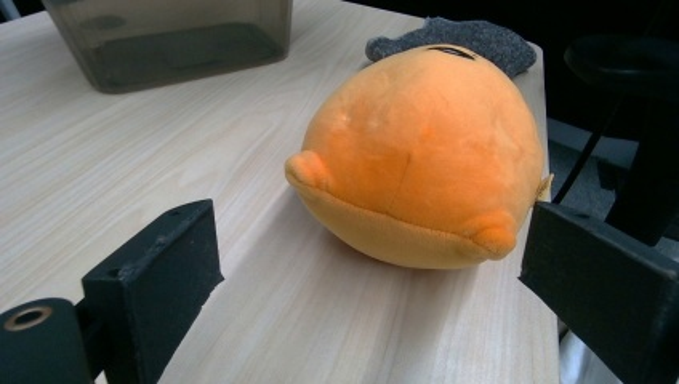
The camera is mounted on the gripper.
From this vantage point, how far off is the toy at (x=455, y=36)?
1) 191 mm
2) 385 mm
2)
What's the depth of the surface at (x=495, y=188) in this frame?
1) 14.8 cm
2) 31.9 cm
1)
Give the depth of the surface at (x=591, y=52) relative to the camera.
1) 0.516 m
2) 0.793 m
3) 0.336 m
3)
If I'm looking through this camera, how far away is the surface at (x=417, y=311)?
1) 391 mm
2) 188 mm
2)
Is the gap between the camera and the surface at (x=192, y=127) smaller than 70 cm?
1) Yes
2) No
1)
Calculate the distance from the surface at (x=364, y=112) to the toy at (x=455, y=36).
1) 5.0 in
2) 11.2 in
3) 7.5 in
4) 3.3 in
2)
